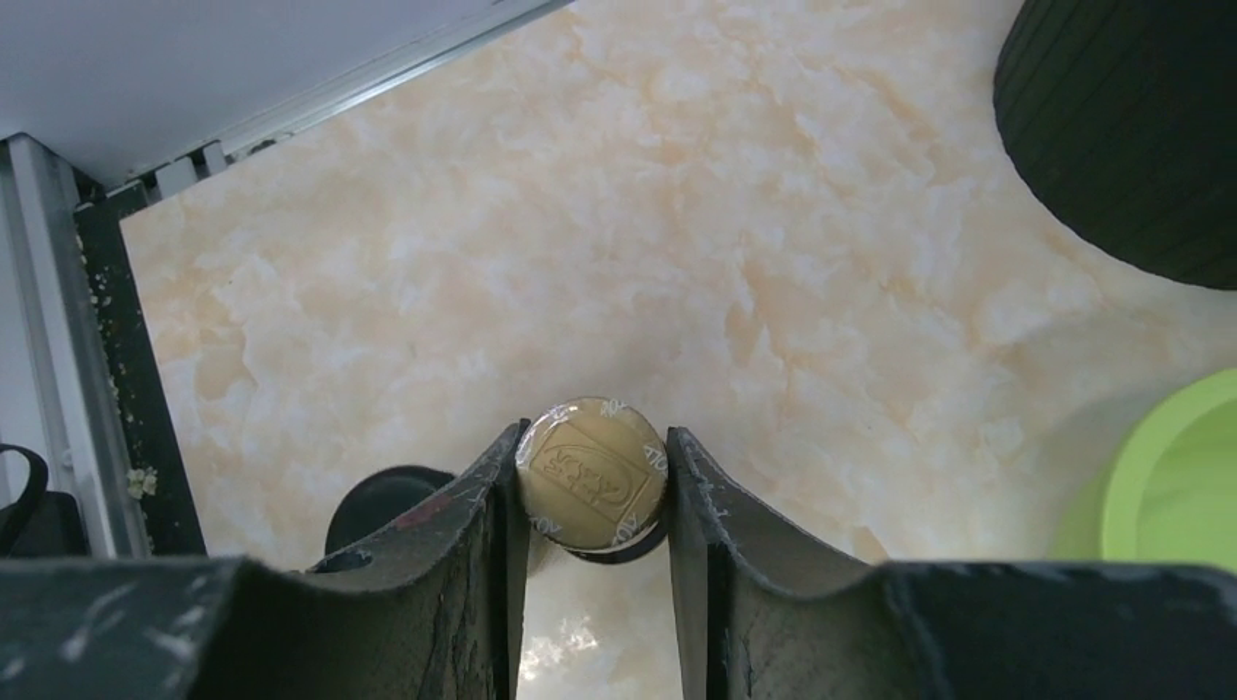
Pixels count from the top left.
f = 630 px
in terms of distance from the camera, is the small bottle farther or closer than the black bin @ x=1123, y=131?
a) closer
b) farther
Answer: a
If the robot picked up the black bin @ x=1123, y=131, would it need to carry it left or right to reach the small bottle?
a) left
b) right
Answer: a
To drag the black bin @ x=1123, y=131 across to the small bottle, does it go up or down in the image?
a) up
b) down
Answer: b
Is the small bottle narrow enough to fit in a gripper that opens to 60 millimeters?
a) Yes
b) No
Answer: a
